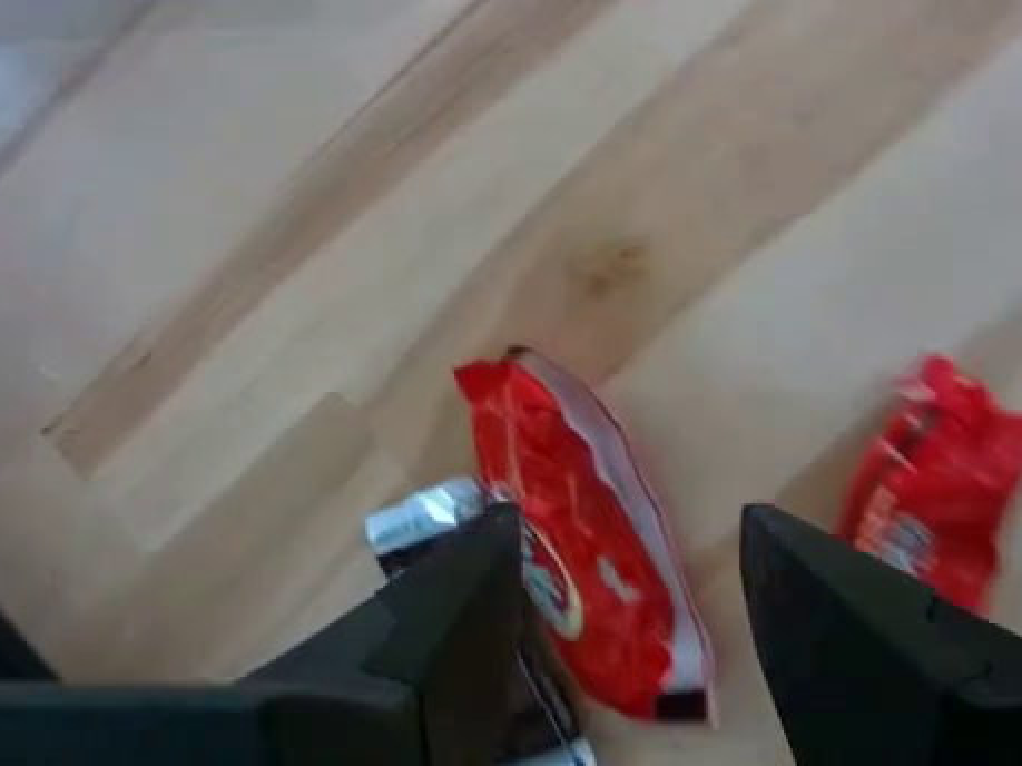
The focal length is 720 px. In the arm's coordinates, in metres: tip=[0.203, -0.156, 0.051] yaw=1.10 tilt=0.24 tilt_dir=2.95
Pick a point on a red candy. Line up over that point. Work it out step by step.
Red candy: pixel (595, 557)
Going straight down, the gripper lands at: (630, 474)
Error right in the image ~ -0.007 m
Error up in the image ~ -0.017 m
Image right, in the arm's axes = (cos(yaw), sin(yaw)) = (cos(1.10), sin(1.10)) = (0.454, 0.891)
Image up, in the arm's axes = (-sin(yaw), cos(yaw)) = (-0.891, 0.454)
Move = error right * image right + error up * image up = -0.007 * (0.454, 0.891) + (-0.017) * (-0.891, 0.454) = (0.012, -0.014) m
New position = tip + move = (0.203, -0.156) + (0.012, -0.014) = (0.215, -0.170) m
Length of the move = sqrt(0.012**2 + (-0.014)**2) = 0.018 m
Lined up before the move (within 0.02 m)? 0.018 < 0.02, so yes
